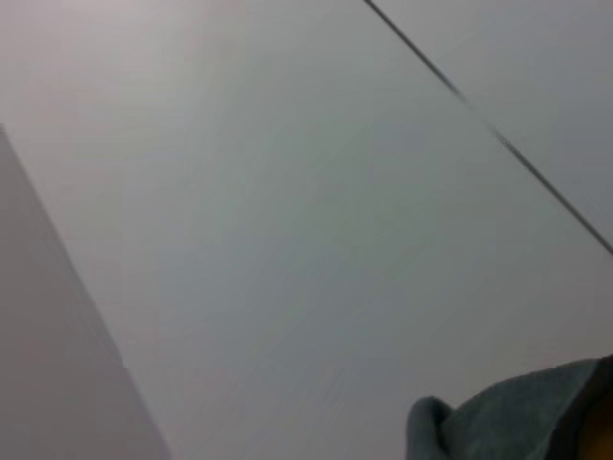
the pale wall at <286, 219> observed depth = 21.7 inches
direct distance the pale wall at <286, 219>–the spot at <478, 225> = 6.8 inches
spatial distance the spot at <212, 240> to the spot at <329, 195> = 4.7 inches
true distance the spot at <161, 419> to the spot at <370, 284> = 8.7 inches
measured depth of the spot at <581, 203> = 19.6 inches
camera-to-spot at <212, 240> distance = 22.0 inches
